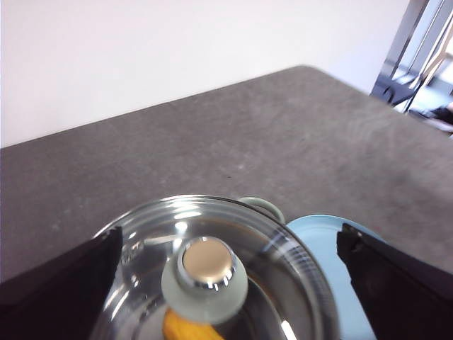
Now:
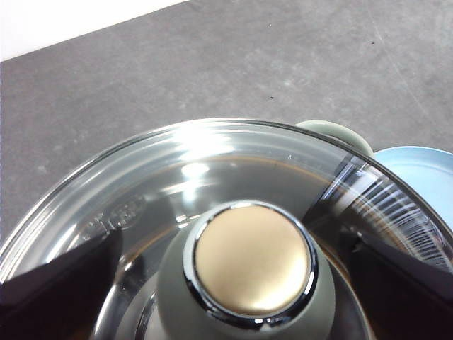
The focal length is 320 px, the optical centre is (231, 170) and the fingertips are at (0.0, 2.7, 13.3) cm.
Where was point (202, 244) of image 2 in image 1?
[186, 255]
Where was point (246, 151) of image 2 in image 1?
[210, 215]
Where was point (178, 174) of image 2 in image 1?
[167, 229]
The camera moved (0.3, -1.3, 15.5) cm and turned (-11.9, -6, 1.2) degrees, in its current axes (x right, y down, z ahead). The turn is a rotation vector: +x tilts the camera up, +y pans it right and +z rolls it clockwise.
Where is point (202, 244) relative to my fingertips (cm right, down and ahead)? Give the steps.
Match in image 1: (186, 255)
Lens distortion: small
Without the rotation = (186, 255) rotated by (11.9, 6, -1.2) degrees = (222, 187)
Shift in y = 187 - 244 = -57 px
Pixels from centre = 187 - 170 = 17 px
Depth = (focal length * move down - pixels from centre * move ahead) / shift = (320 * (-1.3) - 17 * 15.5) / (-57) = (-416 - 263.5) / (-57) = -679.5 / (-57) = 11.9 cm
Right of the camera = (x - centre x) * depth / focal length = (202 - 231) * 11.9 / 320 = -1.1 cm
Down from the camera = (y - centre y) * depth / focal length = (244 - 170) * 11.9 / 320 = 2.8 cm
From the fingertips = (right, down, depth) - fingertips = (-1.1, 2.8, 11.9) - (0.0, 2.7, 13.3) = (-1.1, 0.1, -1.4) cm
If I closed now, would that point be between the fingertips? yes
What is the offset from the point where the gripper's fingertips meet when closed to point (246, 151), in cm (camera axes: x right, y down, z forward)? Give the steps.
Match in image 1: (210, 215)
Lens distortion: small
Without the rotation = (210, 215) rotated by (11.9, 6, -1.2) degrees = (244, 148)
Shift in y = 148 - 151 = -3 px, too small to triangulate
Depth by eye ≈ 22.2 cm
Right of the camera = (x - centre x) * depth / focal length = (246 - 231) * 22.2 / 320 = 1.0 cm
Down from the camera = (y - centre y) * depth / focal length = (151 - 170) * 22.2 / 320 = -1.3 cm
From the fingertips = (right, down, depth) - fingertips = (1.0, -1.3, 22.2) - (0.0, 2.7, 13.3) = (1.0, -4.0, 8.9) cm
If I closed now, would that point be between the fingertips? no
